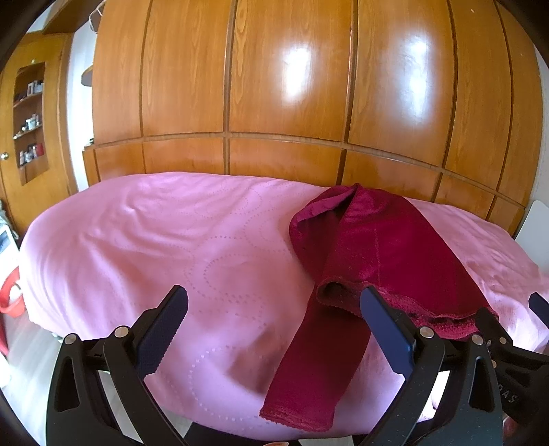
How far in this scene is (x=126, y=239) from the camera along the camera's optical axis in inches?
13.34

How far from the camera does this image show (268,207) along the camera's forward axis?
19.09 inches

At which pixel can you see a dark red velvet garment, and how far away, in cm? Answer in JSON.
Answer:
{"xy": [377, 250], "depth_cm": 29.3}

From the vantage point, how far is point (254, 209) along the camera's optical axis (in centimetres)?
47.4

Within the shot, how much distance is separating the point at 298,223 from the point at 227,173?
0.458 metres

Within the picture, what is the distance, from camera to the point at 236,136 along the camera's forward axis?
0.661 m

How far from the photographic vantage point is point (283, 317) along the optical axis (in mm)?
239

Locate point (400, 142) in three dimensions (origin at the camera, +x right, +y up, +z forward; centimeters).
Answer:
(42.3, 28.4, 57.2)

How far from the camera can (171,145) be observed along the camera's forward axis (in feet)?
2.325

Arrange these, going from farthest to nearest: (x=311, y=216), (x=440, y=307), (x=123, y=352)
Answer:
(x=311, y=216)
(x=440, y=307)
(x=123, y=352)

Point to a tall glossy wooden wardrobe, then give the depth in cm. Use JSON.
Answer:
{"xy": [291, 103], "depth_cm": 57.5}

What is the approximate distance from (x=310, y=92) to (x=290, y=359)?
26.21 inches

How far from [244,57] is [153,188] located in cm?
50.2

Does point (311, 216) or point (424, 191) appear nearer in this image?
point (311, 216)

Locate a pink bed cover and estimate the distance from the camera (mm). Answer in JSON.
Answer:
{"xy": [154, 247], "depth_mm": 331}

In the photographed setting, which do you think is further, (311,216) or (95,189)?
(95,189)

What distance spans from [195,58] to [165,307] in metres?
0.783

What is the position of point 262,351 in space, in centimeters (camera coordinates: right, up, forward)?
(-1.3, -13.3, 19.9)

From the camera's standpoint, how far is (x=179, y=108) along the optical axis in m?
0.624

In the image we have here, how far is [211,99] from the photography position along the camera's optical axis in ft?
1.963
